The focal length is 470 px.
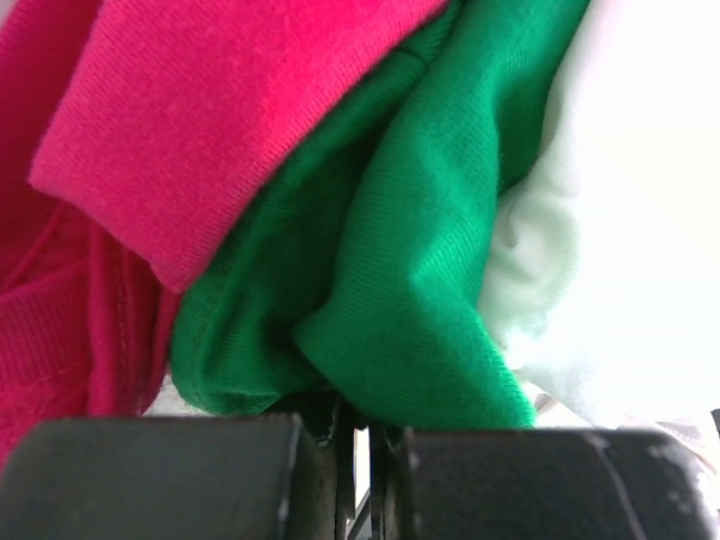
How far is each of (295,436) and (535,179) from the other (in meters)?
0.085

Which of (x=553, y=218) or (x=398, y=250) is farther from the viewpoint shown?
(x=553, y=218)

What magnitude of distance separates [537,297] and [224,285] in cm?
6.8

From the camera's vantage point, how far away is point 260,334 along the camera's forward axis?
9.3cm

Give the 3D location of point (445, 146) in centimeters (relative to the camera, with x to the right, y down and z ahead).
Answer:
(1.5, -2.2, 8.2)

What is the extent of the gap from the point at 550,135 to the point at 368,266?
0.168ft

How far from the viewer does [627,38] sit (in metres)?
0.093

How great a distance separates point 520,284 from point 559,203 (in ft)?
0.064

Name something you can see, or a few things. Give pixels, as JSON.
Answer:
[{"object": "red t-shirt", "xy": [218, 95]}]

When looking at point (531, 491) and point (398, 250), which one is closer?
point (531, 491)

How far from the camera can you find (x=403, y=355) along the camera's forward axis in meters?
0.081

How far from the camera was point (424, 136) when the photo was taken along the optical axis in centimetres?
8.1

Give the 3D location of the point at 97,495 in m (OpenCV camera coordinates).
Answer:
(-0.017, 0.015, 0.031)

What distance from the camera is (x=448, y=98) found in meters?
0.082

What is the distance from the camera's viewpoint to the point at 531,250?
4.07 inches

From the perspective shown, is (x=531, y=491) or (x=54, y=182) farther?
(x=54, y=182)

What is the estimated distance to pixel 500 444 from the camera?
32mm

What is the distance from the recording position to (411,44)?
0.084m
